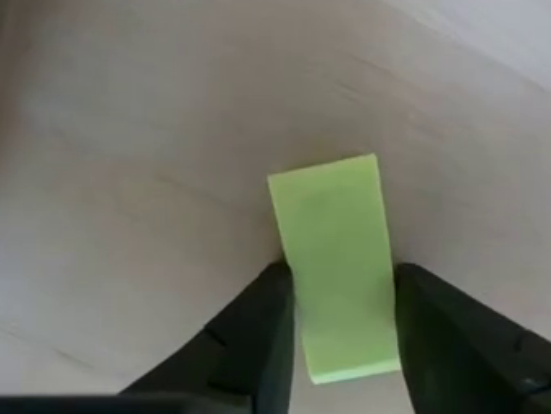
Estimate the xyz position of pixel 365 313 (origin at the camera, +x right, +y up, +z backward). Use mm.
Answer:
(19, -22, -110)

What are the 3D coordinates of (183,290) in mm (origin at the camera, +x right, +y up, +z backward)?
(-19, -18, -113)

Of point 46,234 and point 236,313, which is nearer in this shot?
point 236,313

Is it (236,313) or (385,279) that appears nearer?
(236,313)

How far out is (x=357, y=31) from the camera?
0.095 metres

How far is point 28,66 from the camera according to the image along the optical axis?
0.322ft

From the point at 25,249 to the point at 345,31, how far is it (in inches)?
3.06

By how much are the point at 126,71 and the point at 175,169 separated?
0.067 ft

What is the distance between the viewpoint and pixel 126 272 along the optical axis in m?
0.112

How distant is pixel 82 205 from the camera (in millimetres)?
107

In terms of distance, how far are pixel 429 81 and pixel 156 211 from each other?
0.193 feet

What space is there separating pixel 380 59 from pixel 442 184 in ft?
0.091

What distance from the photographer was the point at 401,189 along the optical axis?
0.105m

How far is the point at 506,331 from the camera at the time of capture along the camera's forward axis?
74 millimetres

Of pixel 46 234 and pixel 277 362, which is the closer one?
pixel 277 362

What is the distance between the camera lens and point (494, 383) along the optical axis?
62mm

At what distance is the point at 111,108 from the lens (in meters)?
0.101

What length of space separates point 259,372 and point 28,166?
0.067m

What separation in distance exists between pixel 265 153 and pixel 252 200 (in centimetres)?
1.0

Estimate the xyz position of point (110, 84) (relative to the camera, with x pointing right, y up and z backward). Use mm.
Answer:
(-31, 23, -99)

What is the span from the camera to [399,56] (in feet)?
0.316
